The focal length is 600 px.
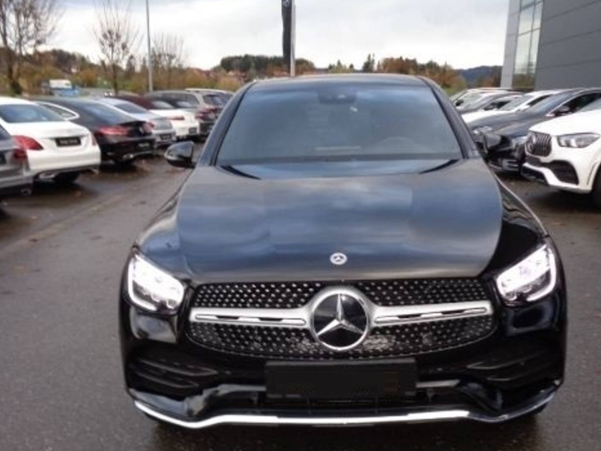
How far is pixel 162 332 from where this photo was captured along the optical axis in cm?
226

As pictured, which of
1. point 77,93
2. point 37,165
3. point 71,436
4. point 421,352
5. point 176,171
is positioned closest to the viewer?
point 421,352

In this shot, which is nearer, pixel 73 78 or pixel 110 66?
pixel 110 66

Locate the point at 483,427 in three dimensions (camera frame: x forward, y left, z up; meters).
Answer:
(2.69, -0.84, -0.93)

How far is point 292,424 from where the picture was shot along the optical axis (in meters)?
2.13

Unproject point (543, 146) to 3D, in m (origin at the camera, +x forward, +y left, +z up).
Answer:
(7.79, -3.22, 1.05)

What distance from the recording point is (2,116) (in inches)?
398

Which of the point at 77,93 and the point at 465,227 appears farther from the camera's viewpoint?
the point at 77,93

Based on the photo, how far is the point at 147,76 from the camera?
40.0m

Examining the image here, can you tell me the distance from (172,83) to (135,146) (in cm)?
3281

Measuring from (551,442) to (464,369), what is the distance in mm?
837

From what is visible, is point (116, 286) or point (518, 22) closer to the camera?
point (116, 286)

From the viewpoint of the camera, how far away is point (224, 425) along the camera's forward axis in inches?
87.1

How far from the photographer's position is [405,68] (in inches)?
1893

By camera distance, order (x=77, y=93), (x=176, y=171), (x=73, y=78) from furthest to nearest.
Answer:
1. (x=73, y=78)
2. (x=77, y=93)
3. (x=176, y=171)

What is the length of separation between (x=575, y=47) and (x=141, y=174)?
22760 mm

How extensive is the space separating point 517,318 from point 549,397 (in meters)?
0.37

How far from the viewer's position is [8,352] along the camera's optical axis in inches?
148

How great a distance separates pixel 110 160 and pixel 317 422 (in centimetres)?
1152

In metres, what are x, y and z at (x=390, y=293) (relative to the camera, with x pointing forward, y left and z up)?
(2.13, -0.32, -0.24)

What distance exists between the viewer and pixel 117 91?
35446 mm

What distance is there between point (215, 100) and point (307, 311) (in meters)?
20.9

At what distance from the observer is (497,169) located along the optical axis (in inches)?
449
